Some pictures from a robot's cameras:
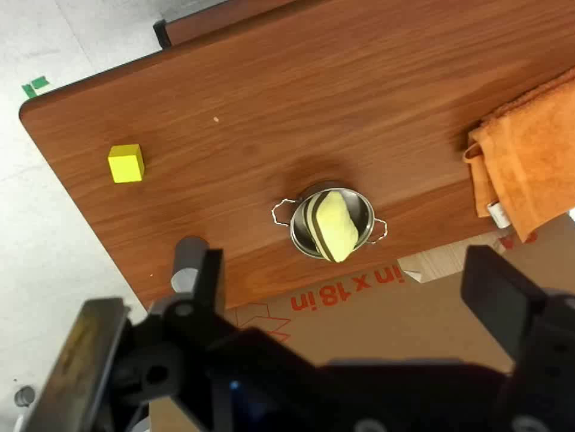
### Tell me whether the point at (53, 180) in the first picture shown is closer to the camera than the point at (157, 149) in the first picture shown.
No

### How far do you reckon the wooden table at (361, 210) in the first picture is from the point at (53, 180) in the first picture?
106.8cm

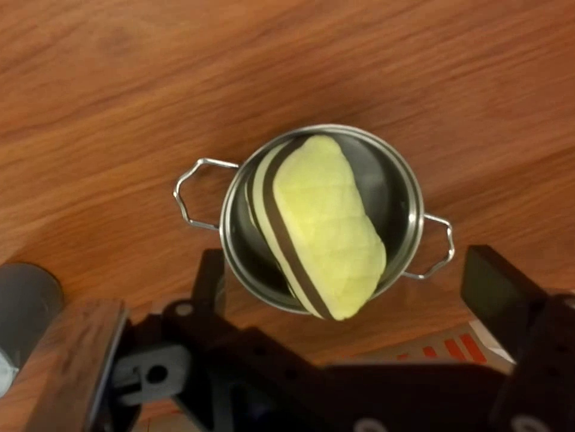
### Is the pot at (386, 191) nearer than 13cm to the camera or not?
No

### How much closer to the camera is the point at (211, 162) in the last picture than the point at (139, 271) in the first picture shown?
34.8cm

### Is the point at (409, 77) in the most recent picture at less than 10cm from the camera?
No

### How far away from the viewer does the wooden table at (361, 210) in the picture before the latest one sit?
53.2cm

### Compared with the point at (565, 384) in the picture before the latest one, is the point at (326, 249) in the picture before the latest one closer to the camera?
No

